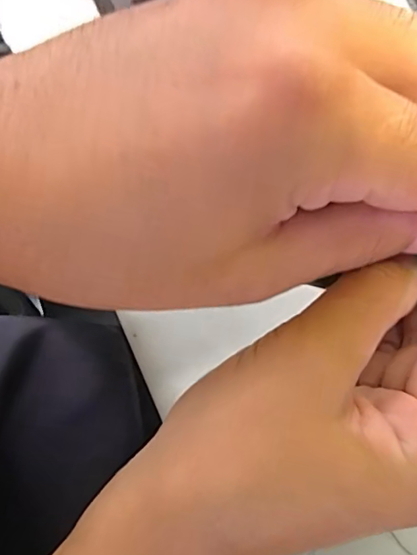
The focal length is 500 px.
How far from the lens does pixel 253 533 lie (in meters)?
0.123

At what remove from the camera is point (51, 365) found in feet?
1.295

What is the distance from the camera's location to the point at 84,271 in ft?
0.379

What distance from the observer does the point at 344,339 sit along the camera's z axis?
132 mm

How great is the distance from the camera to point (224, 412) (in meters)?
0.130

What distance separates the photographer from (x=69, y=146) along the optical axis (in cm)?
10.8

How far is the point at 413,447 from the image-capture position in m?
0.125

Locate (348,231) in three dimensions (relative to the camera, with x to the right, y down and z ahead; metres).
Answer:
(0.038, -0.012, 0.134)

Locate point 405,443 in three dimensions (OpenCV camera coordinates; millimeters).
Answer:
(55, 46, 127)

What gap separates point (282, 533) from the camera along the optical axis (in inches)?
4.83

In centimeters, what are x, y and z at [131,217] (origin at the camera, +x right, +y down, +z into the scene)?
(-1.4, -1.1, 10.5)

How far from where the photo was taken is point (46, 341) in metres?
0.402
